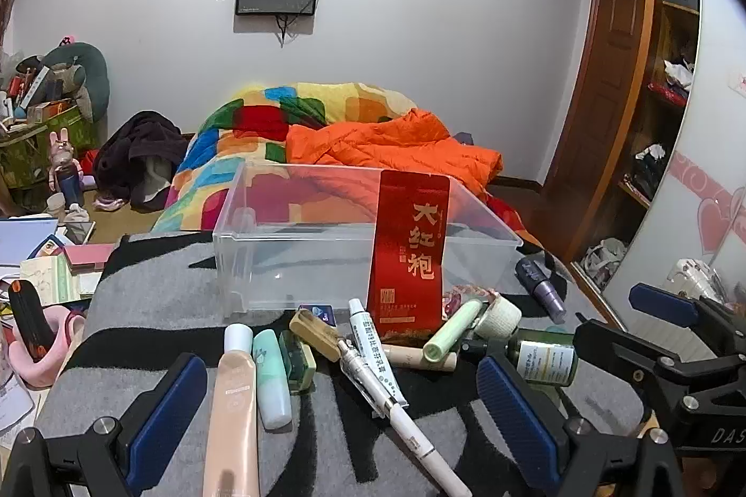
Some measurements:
The longest measurement of the red tea pouch is around 117 millimeters.
From the viewpoint of this photo, the smooth white plastic pen is 197 millimeters away.
